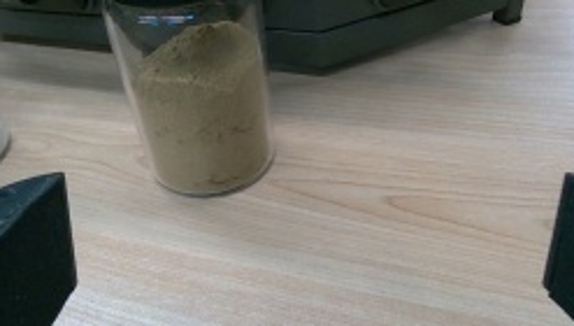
Q: Camera distance of point (498, 224)?
A: About 14.1 cm
Q: What is the distance between the camera and point (73, 98)?
A: About 20.9 cm
Q: Which has the lower depth value, point (312, 229) or point (128, 161)?
A: Point (312, 229)
Q: Point (361, 261) closer than point (542, 110)?
A: Yes
Q: What is the distance between the camera and point (412, 275)?
A: About 12.9 cm
